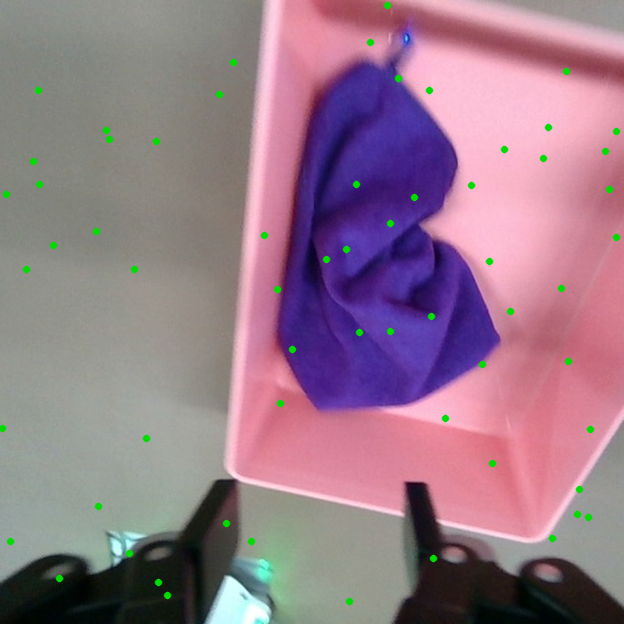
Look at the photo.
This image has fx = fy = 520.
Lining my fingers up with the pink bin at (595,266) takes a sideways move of 18.4 cm to the right.
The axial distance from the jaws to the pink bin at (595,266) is 21.5 cm.
